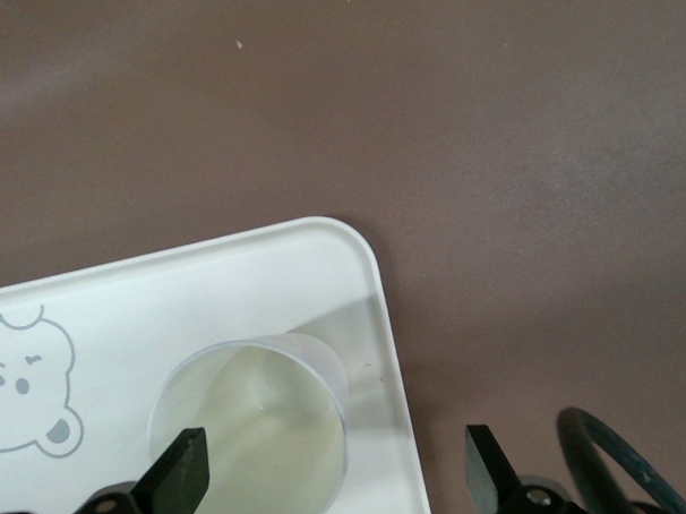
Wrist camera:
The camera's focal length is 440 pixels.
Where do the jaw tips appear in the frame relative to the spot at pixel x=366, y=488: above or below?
Above.

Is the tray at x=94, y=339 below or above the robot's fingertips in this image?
Above.

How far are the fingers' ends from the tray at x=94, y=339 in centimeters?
17.2

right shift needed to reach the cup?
No.

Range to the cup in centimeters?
24.0

